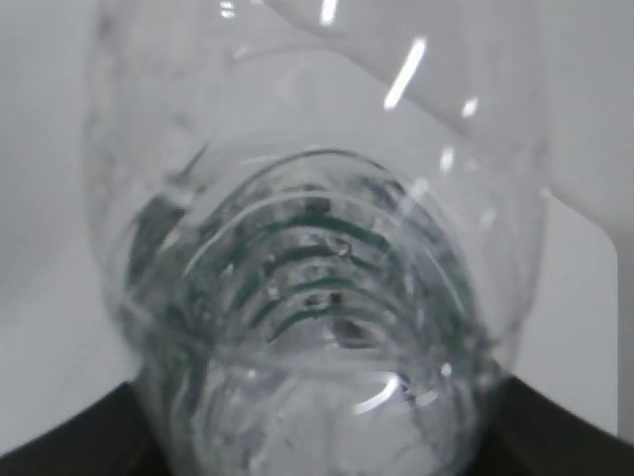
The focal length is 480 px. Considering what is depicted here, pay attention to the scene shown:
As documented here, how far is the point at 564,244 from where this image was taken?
0.495 metres

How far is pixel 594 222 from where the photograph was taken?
0.522 meters

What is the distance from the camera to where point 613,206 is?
1.618 feet

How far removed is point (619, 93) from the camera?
1.341 ft

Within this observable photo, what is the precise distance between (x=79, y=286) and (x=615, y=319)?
1.531 feet

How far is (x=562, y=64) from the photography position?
0.409 metres

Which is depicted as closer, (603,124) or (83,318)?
(83,318)

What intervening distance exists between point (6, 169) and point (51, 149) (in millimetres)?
30

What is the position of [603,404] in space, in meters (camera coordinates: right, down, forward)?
(0.239, 0.155, 0.412)

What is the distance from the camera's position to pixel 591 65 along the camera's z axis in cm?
40.1

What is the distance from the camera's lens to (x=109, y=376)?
0.271 metres

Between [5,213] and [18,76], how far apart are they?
11.1cm

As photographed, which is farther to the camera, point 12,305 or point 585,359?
point 585,359

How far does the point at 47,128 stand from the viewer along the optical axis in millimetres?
331

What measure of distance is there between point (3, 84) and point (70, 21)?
0.084m

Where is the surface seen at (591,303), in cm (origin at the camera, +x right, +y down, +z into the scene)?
(26.0, 8.0, 46.8)

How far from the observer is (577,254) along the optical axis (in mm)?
496

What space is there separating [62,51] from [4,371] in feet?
0.778

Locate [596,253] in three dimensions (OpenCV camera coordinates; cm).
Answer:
(28.8, 3.4, 50.9)

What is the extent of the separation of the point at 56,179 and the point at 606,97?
1.416ft

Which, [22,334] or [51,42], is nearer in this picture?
[22,334]
